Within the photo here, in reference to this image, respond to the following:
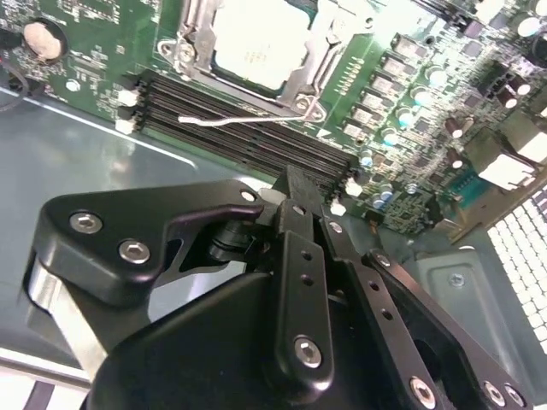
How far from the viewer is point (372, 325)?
0.080m

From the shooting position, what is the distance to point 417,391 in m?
0.066

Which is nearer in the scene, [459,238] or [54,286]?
[54,286]

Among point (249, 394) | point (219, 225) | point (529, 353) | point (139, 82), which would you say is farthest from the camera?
point (139, 82)

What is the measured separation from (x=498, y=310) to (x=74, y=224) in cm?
19.6

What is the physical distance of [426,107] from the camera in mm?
195

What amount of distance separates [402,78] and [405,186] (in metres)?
0.079

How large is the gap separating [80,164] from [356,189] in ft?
0.554

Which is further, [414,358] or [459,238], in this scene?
[459,238]

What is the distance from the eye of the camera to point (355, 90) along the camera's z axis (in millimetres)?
194

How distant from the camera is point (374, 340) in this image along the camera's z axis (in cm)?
7.7

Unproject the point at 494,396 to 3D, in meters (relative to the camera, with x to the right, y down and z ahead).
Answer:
(0.052, 0.045, 0.078)

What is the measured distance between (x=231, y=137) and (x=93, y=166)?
0.085 metres

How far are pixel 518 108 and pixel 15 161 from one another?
278 mm

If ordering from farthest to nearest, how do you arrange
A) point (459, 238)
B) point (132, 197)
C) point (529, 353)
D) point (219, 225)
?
point (459, 238)
point (529, 353)
point (219, 225)
point (132, 197)

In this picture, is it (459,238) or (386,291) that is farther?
(459,238)

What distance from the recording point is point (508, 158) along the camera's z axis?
0.583ft

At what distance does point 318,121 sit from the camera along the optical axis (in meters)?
0.208

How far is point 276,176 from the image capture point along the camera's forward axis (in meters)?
0.239

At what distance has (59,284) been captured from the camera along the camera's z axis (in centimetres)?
6.9

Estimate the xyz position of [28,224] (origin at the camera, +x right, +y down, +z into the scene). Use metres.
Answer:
(-0.118, 0.011, 0.162)

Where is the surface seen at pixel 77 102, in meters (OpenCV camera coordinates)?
(-0.128, -0.066, 0.221)
